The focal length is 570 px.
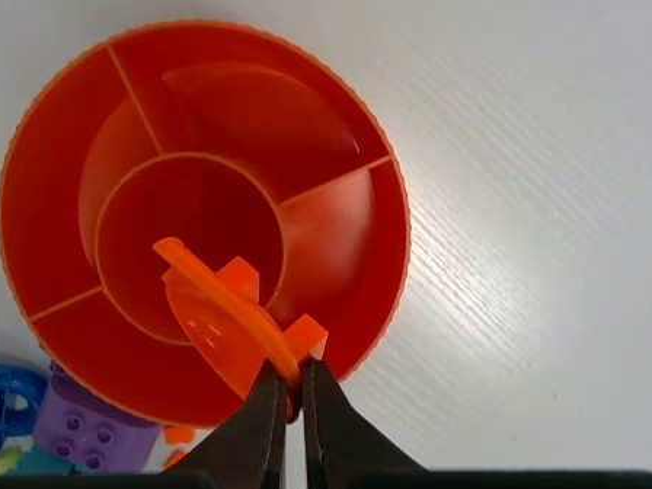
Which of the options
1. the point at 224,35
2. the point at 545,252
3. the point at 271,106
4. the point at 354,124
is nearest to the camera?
the point at 224,35

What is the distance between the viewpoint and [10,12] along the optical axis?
0.28m

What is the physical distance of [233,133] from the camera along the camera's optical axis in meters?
0.25

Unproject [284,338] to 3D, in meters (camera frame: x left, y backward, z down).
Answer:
(0.010, -0.136, 0.023)

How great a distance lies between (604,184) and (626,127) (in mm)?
30

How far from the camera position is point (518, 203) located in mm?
302

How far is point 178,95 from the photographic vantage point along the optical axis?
23.5 centimetres

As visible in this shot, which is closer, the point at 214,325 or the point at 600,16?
the point at 214,325

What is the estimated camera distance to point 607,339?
1.038 ft

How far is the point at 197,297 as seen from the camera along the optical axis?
145 mm

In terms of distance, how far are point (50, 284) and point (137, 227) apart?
0.04 metres

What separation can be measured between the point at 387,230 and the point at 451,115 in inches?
3.81

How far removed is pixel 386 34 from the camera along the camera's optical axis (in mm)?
286

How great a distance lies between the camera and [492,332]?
313 mm

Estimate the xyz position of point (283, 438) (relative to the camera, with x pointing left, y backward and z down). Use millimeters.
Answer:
(7, -88, 31)

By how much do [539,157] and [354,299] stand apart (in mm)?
130

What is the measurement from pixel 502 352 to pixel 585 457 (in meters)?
0.09

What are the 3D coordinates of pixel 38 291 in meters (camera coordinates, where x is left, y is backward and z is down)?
(0.109, -0.212, 0.018)

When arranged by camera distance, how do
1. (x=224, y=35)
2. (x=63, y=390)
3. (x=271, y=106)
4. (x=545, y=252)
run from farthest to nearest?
1. (x=545, y=252)
2. (x=63, y=390)
3. (x=271, y=106)
4. (x=224, y=35)

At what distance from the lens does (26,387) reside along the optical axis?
0.29m

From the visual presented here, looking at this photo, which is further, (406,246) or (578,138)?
(578,138)

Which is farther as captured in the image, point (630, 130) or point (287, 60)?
point (630, 130)

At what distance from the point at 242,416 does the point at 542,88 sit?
0.25 meters
